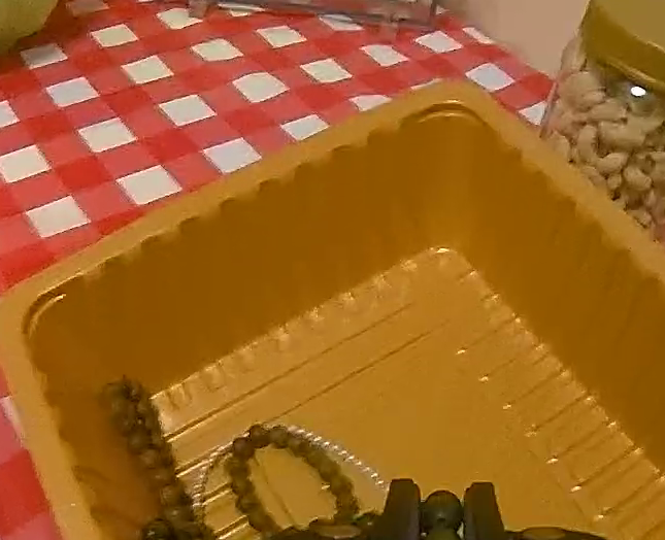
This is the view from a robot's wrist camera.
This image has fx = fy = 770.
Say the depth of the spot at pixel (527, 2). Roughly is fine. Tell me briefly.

Roughly 572 millimeters from the viewpoint.

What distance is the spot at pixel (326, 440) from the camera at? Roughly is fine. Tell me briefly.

Somewhere near 283 millimeters.

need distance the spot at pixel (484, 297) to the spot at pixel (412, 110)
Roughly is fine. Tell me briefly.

~86 millimeters

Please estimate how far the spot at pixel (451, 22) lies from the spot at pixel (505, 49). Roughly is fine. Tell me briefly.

It's about 56 millimeters.

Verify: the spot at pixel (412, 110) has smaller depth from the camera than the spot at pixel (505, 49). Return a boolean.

True

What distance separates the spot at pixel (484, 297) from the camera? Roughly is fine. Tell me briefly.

The depth is 326 millimeters.

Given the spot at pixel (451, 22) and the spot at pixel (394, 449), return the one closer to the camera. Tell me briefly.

Closer: the spot at pixel (394, 449)

